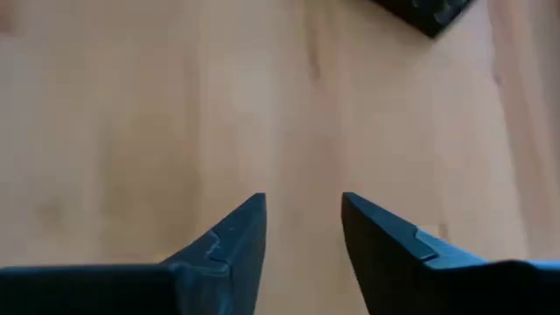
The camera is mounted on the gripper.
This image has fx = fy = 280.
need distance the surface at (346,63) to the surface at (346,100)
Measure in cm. Roughly 2.1 centimeters.
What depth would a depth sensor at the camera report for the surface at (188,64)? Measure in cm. Roughly 14.4 centimeters.
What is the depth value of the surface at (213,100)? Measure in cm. Roughly 14.3 centimeters.
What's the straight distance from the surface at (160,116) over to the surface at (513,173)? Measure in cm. Roughly 18.7 centimeters.
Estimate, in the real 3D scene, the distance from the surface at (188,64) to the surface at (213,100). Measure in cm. Roughly 2.3 centimeters.
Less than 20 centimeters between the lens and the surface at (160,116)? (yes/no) Yes.
